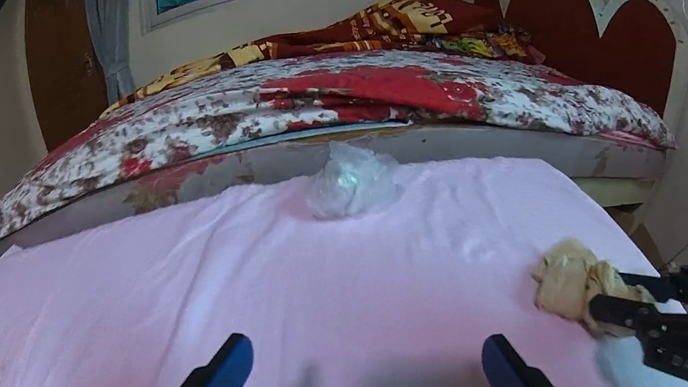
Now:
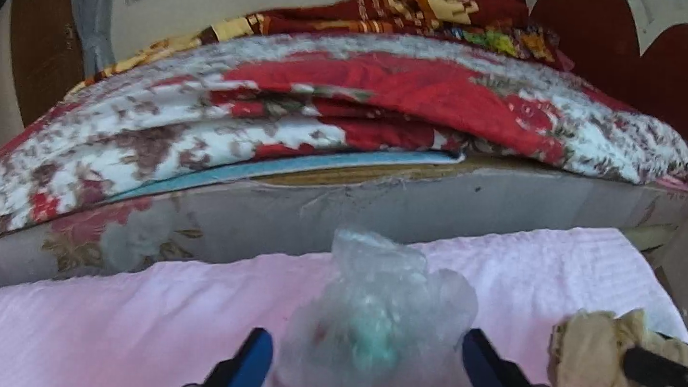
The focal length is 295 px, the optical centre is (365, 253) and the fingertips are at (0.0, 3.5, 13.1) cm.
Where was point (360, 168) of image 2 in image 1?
[347, 132]
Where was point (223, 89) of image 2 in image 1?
[268, 92]
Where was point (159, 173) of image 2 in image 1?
[229, 140]
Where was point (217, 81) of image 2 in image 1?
[262, 88]
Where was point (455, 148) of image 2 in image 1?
[404, 117]
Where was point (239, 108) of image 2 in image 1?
[278, 102]
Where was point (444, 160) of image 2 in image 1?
[399, 124]
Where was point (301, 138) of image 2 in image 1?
[313, 117]
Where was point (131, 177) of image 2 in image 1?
[210, 143]
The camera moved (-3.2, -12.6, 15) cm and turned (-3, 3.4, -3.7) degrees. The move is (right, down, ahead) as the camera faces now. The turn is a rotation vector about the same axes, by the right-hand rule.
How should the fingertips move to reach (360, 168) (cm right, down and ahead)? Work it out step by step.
Match in image 1: (347, 132)
Lens distortion: too large to triangulate
Depth by eye ≈ 23.2 cm
Right of the camera = (x - centre x) * depth / focal length = (360 - 365) * 23.2 / 295 = -0.4 cm
Down from the camera = (y - centre y) * depth / focal length = (168 - 253) * 23.2 / 295 = -6.7 cm
Offset = (right, down, depth) - fingertips = (-0.4, -6.7, 23.2) - (0.0, 3.5, 13.1) = (-0.4, -10.2, 10.1) cm
Would the fingertips close on that exact spot? no
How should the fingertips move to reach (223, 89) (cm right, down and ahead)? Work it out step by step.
Match in image 1: (268, 92)
Lens distortion: too large to triangulate
Depth by eye ≈ 19.2 cm
Right of the camera ≈ -11.5 cm
Down from the camera ≈ -13.3 cm
Offset = (right, down, depth) - fingertips = (-11.5, -13.3, 19.2) - (0.0, 3.5, 13.1) = (-11.5, -16.8, 6.1) cm
Would the fingertips close on that exact spot? no
